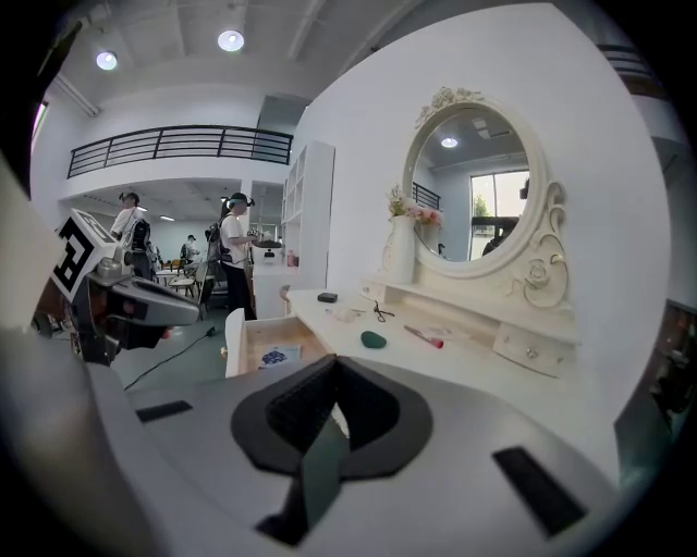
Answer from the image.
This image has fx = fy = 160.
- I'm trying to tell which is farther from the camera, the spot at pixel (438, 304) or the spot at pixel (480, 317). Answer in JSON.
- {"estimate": "spot at pixel (438, 304)"}
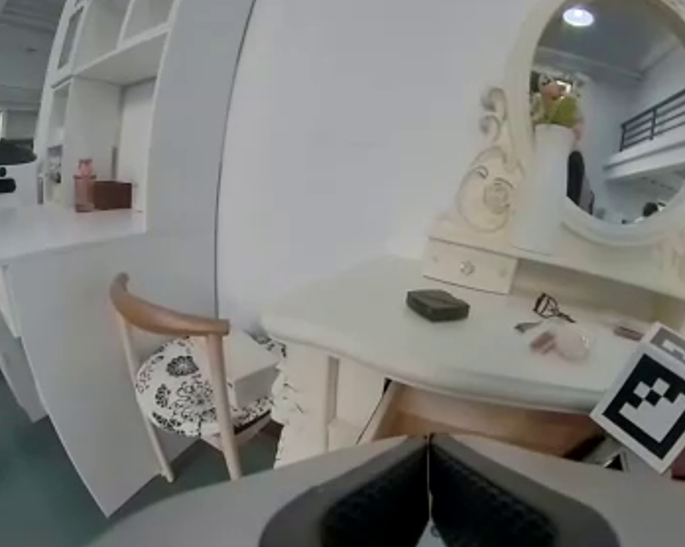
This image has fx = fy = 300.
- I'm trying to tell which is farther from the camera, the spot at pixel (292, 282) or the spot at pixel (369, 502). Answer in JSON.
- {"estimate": "spot at pixel (292, 282)"}
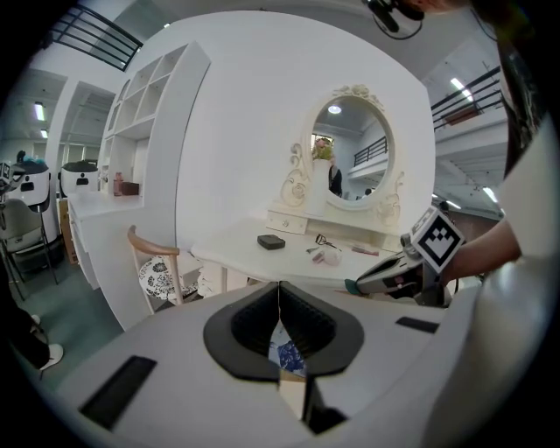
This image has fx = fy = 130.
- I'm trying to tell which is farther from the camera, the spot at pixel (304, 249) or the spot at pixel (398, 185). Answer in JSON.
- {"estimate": "spot at pixel (398, 185)"}
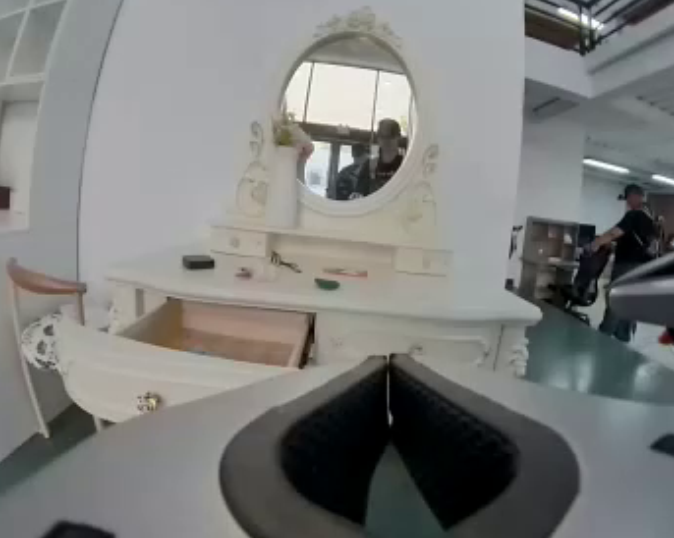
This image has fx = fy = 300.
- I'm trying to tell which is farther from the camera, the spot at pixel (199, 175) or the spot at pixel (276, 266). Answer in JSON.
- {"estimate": "spot at pixel (199, 175)"}
